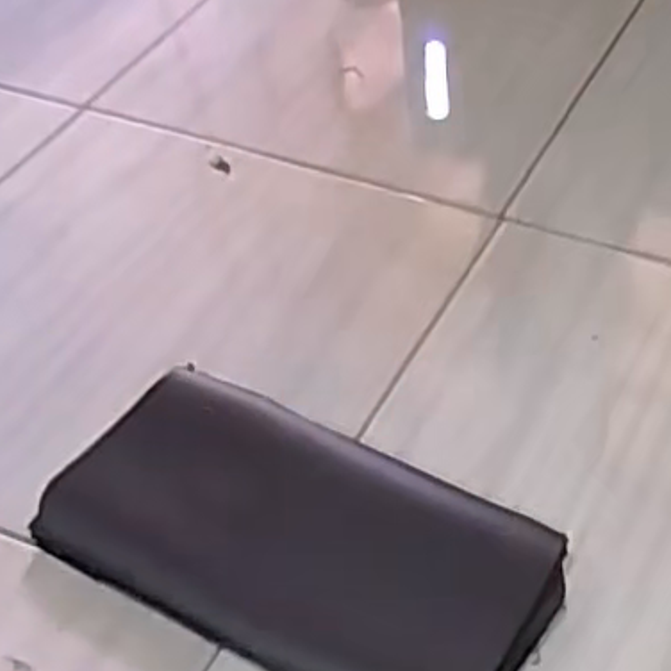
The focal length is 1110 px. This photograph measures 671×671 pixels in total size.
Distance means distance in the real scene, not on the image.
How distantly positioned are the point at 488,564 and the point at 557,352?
0.627ft

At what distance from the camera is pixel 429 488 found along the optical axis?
0.692 metres

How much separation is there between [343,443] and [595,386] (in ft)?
0.574

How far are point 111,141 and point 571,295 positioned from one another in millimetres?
438

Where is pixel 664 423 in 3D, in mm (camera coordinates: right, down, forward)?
(217, 58, 710)

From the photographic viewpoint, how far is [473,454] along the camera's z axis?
708mm

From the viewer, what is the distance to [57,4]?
1295 millimetres

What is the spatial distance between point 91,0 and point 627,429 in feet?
2.685

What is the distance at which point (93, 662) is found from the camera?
646 millimetres

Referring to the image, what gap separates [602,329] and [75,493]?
0.370 meters

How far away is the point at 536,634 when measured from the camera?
61.4 centimetres

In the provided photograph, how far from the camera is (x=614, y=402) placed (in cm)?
72.7

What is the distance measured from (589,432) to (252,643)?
25.2 centimetres

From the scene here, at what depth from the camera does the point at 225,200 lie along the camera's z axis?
0.980m

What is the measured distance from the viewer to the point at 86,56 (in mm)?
1290

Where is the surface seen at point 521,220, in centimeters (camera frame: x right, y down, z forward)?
(15.2, -9.3, 90.4)

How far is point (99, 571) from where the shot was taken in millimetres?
690

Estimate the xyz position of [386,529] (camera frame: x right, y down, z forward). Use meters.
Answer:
(0.031, 0.118, 0.673)
